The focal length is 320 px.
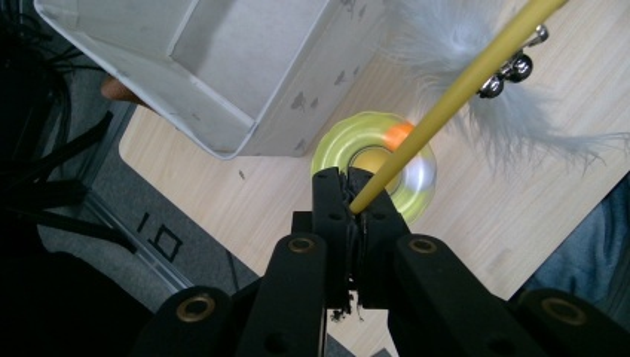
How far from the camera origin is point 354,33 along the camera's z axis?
309 millimetres

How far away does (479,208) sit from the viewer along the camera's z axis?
1.298 ft

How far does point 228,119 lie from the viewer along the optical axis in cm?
41.9

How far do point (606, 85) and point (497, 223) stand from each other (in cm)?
18.9

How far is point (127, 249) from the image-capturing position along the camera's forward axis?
1330mm

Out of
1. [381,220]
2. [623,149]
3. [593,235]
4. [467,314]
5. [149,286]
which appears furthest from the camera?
[149,286]

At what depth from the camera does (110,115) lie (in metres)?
1.314

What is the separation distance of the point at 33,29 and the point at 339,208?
1.900 meters

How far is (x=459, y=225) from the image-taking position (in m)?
0.403

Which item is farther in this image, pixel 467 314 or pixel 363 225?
pixel 363 225

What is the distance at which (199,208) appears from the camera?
0.509 m

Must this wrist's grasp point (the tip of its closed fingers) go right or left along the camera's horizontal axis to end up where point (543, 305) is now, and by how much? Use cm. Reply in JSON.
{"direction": "right", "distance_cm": 3.1}

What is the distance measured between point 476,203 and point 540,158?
0.086 meters

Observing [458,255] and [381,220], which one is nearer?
[381,220]

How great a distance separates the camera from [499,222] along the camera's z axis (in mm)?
390

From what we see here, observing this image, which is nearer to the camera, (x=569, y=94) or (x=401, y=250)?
(x=401, y=250)

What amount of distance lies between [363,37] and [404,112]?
117 millimetres

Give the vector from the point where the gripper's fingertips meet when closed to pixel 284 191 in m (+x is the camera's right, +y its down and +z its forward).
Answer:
(-0.054, 0.010, 0.353)

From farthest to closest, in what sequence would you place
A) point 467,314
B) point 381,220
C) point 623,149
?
point 623,149
point 381,220
point 467,314

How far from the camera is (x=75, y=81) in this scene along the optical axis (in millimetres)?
1361

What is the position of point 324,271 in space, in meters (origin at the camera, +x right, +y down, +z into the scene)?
(0.002, 0.019, 0.066)

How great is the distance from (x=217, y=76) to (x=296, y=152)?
17.8cm

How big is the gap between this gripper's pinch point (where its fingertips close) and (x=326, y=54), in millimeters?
208

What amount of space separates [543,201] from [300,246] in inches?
15.88

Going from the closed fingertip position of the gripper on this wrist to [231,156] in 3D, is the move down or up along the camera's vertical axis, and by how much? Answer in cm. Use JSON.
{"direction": "up", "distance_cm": 2.6}

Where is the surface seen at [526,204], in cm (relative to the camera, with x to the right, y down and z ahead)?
(25.1, 3.0, 38.0)

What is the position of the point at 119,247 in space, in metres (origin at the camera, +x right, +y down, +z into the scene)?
(-0.824, 0.290, 1.351)
